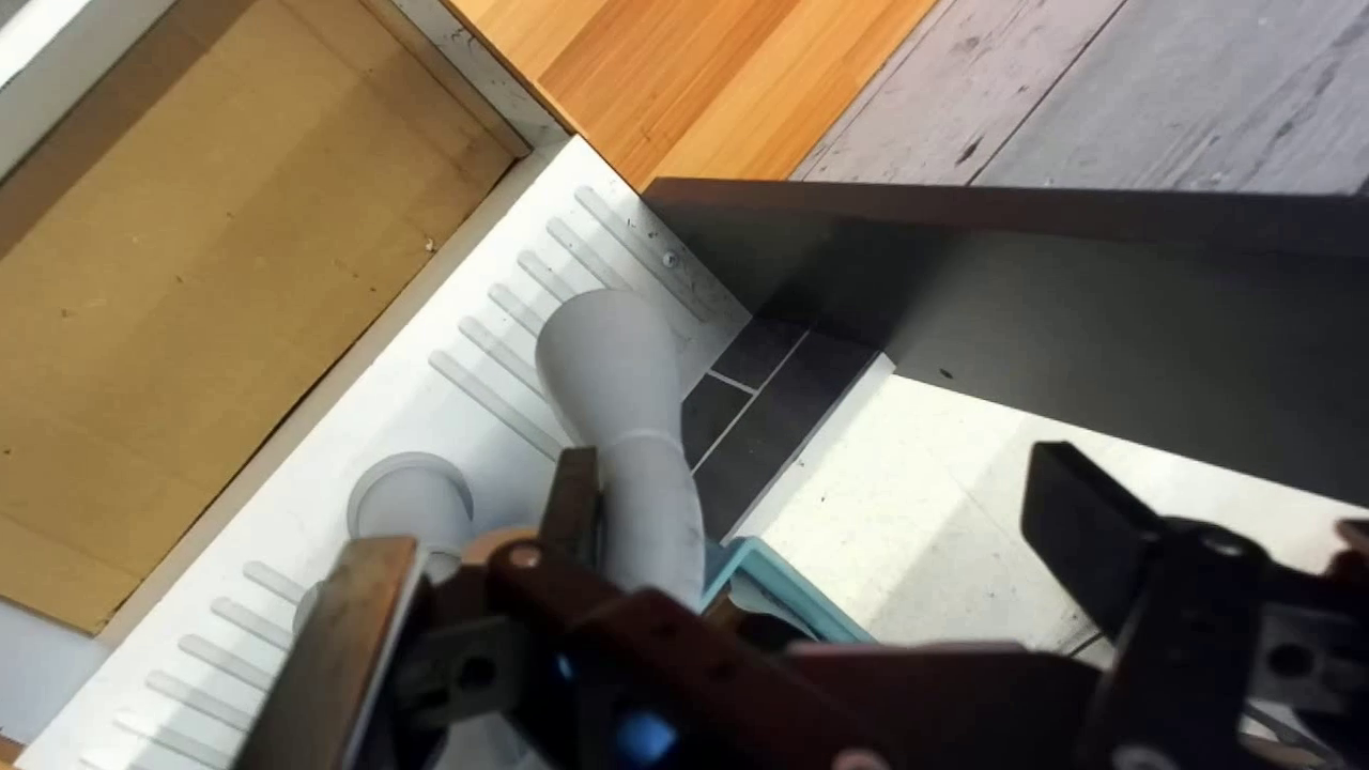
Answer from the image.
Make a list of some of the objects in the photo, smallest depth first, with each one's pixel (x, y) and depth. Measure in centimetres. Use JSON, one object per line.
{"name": "black panel", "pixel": [1229, 330], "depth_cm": 14.5}
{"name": "black panel", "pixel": [745, 461], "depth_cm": 29.5}
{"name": "black panel", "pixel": [713, 403], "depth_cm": 34.0}
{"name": "brown cardboard sheet", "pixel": [216, 221], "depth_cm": 36.9}

